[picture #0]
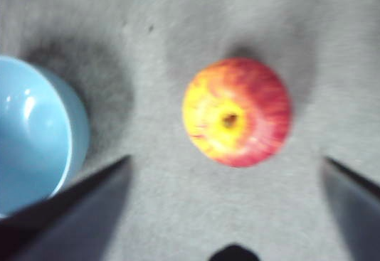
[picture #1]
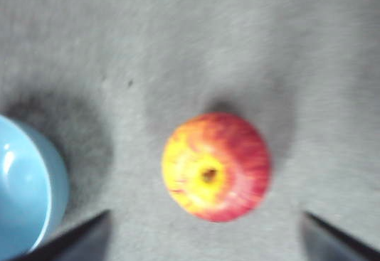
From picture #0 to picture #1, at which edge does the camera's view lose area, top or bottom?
bottom

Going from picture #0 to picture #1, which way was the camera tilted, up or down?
up

